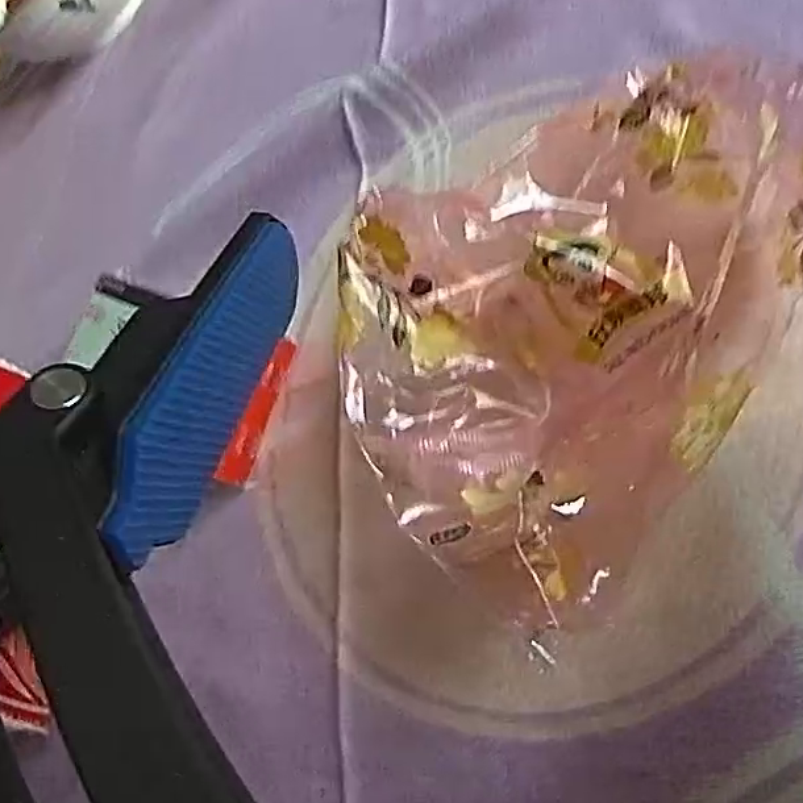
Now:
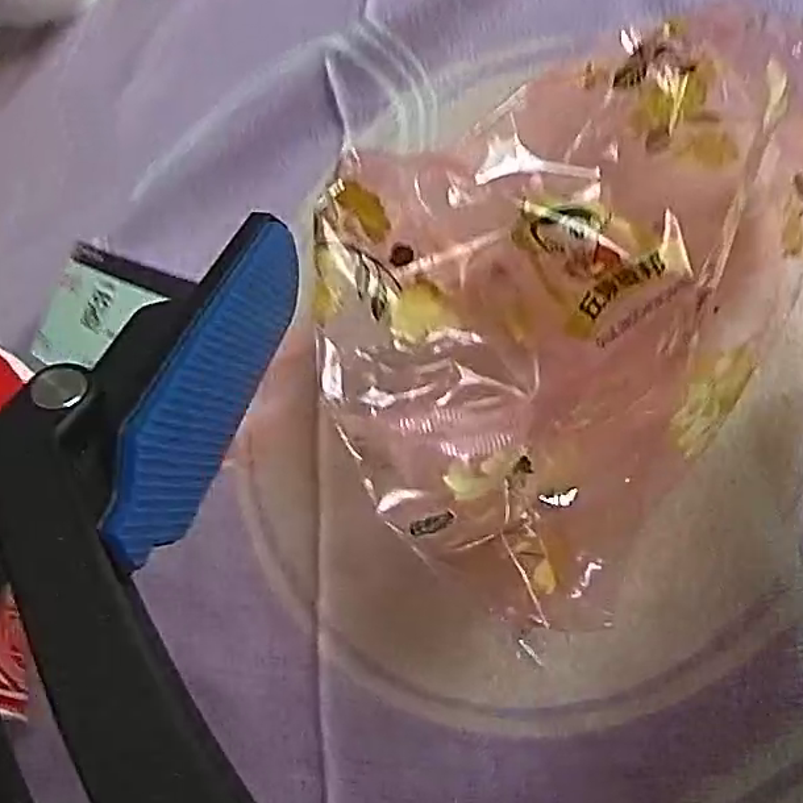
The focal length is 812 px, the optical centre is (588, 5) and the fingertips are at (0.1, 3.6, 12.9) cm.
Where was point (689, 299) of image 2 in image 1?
[688, 325]
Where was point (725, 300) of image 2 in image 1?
[724, 327]
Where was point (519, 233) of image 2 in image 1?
[531, 266]
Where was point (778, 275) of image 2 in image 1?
[774, 303]
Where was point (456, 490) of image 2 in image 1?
[472, 504]
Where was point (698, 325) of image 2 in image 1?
[696, 349]
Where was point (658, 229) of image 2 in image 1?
[661, 261]
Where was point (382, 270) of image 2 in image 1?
[402, 300]
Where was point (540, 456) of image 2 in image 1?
[550, 471]
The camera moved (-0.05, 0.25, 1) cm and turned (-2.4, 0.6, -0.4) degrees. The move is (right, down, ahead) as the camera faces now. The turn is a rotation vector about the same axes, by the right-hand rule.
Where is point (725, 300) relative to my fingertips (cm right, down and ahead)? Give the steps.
Match in image 1: (724, 327)
Lens distortion: too large to triangulate
Depth by eye ≈ 12.9 cm
Right of the camera ≈ 2.3 cm
Down from the camera ≈ 5.0 cm
Offset = (right, down, depth) - fingertips = (2.3, 5.0, 12.9) - (0.1, 3.6, 12.9) = (2.2, 1.4, 0.0) cm
Between the fingers? maybe
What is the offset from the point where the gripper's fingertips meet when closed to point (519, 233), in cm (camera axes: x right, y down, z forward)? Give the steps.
Match in image 1: (531, 266)
Lens distortion: small
Without the rotation = (531, 266) rotated by (2.4, -0.6, 0.4) degrees = (522, 229)
Parallax in y = 229 - 233 = -4 px, too small to triangulate
Depth by eye ≈ 13.5 cm
Right of the camera = (x - centre x) · depth / focal length = (519 - 588) · 13.5 / 812 = -1.1 cm
Down from the camera = (y - centre y) · depth / focal length = (233 - 5) · 13.5 / 812 = 3.8 cm
Offset = (right, down, depth) - fingertips = (-1.1, 3.8, 13.5) - (0.1, 3.6, 12.9) = (-1.2, 0.2, 0.6) cm
Between the fingers? yes
